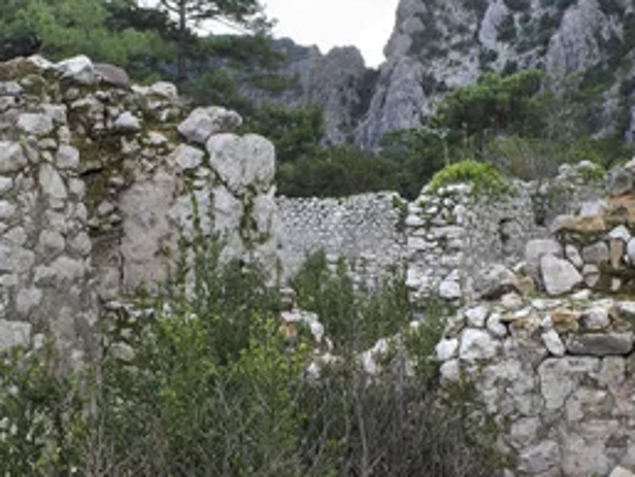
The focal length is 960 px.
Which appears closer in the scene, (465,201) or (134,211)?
(134,211)

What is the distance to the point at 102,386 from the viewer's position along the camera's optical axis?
3.66 meters

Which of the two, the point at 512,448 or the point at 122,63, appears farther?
the point at 122,63

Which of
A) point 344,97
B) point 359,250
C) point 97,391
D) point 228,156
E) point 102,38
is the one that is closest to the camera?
point 97,391

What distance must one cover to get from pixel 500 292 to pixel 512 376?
661mm

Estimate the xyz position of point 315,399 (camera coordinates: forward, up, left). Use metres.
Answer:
(4.45, -0.73, 0.02)

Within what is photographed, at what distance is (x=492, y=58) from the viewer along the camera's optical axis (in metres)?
58.1

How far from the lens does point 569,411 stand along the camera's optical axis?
201 inches

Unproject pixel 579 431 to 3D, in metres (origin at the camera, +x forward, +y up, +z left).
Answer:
(5.10, -0.98, -1.33)

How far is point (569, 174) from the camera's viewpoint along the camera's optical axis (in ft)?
69.9

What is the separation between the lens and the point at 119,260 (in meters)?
6.68

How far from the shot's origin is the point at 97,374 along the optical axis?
4685 millimetres

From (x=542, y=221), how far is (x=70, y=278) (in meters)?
16.4

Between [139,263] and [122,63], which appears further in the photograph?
[122,63]

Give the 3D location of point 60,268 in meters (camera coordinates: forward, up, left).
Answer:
(6.06, -0.19, 1.65)

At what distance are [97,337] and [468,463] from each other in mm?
2948

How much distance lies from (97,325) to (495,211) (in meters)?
13.3

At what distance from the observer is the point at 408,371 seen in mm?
5233

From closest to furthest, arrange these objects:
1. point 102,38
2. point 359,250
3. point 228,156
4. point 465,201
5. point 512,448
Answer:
point 512,448
point 228,156
point 465,201
point 359,250
point 102,38

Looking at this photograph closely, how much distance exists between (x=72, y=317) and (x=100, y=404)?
2725mm

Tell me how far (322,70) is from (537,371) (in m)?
62.9

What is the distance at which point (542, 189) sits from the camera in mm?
21285

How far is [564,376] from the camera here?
16.8ft
